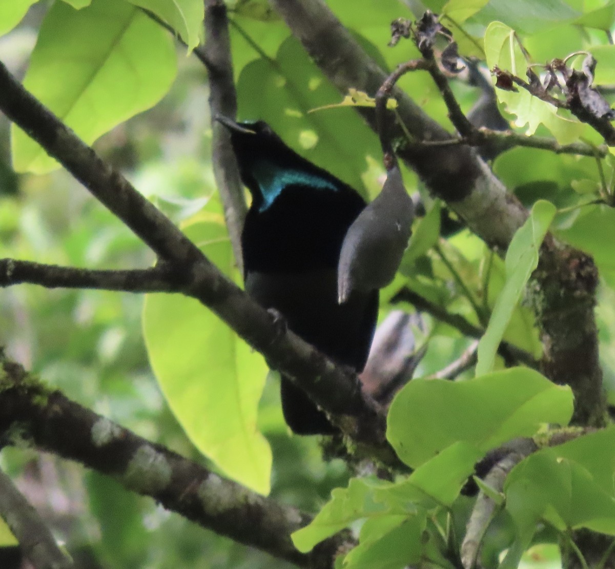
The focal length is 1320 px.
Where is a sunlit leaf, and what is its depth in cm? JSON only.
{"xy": [209, 371], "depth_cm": 91.5}
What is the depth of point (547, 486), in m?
0.615
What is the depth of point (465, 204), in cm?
79.1
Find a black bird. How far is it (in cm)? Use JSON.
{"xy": [301, 256], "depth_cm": 92.3}
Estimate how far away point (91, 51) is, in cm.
84.9
